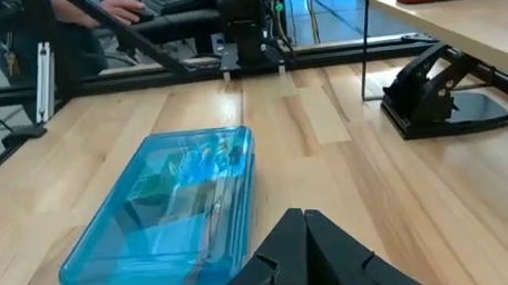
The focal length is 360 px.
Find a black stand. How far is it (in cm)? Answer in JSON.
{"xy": [432, 112], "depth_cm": 43.1}
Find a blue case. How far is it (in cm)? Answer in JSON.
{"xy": [159, 248], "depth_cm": 24.7}
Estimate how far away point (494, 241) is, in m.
0.29
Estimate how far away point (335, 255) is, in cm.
7.5
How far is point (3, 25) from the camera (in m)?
0.65
